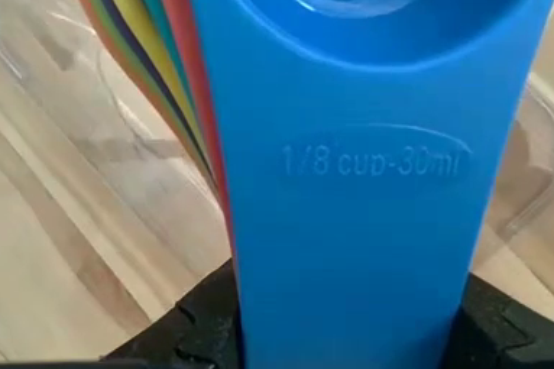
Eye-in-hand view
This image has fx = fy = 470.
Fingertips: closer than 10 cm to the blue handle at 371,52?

Yes

